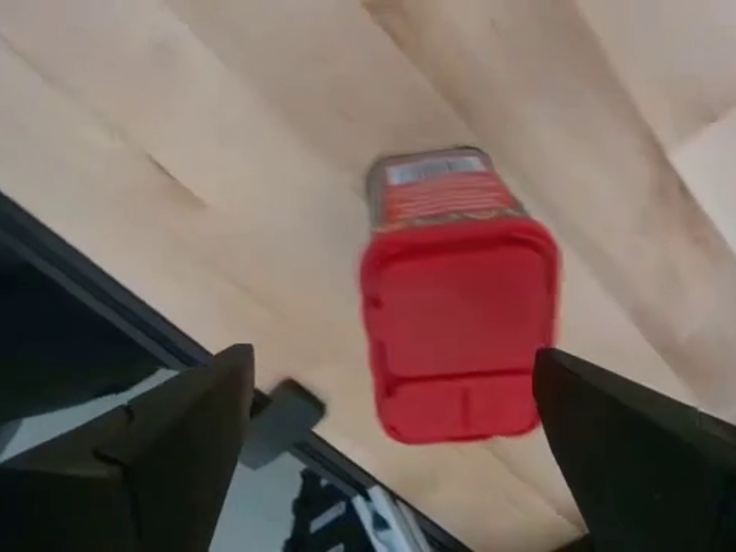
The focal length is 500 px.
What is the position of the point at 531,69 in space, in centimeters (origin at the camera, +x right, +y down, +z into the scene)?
(5.5, -7.0, 16.9)

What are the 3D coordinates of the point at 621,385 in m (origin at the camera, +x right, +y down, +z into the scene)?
(0.043, 0.018, 0.085)

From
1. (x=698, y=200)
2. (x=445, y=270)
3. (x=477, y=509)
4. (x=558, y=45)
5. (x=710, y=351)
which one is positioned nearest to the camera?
(x=445, y=270)

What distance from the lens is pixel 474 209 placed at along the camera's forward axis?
0.403ft

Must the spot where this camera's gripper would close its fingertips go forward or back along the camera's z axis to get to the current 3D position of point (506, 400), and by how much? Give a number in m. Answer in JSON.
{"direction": "forward", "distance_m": 0.023}

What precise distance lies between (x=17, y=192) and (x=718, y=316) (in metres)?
0.294

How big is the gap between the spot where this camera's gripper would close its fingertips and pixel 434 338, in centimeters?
1.7

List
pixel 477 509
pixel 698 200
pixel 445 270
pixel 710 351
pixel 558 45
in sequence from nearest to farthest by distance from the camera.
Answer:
pixel 445 270
pixel 558 45
pixel 698 200
pixel 710 351
pixel 477 509

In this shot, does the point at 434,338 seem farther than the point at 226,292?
No

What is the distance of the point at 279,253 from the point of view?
205 millimetres

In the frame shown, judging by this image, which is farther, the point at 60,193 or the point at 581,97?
the point at 60,193

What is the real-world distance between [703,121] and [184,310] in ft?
0.707

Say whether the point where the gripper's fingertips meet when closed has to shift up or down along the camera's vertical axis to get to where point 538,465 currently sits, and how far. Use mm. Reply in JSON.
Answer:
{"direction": "down", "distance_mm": 79}

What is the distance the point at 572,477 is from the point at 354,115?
13.5 cm

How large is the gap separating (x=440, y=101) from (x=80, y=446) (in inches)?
6.05

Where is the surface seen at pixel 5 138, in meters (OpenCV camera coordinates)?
(-0.139, -0.052, 0.185)

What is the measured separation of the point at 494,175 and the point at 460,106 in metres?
0.041

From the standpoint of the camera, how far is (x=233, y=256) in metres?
0.207

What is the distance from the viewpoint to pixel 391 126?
0.180 metres

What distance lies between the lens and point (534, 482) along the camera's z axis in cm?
26.4

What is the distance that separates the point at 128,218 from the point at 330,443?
5.76 inches

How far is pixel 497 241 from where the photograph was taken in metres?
0.113

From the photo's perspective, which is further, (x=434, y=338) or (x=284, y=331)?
(x=284, y=331)

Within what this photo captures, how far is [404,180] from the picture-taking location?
155 millimetres

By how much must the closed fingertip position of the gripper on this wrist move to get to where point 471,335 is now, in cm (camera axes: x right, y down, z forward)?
(1.7, -0.4, 1.3)

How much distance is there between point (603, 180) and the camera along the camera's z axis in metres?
0.186

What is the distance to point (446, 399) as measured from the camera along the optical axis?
133mm
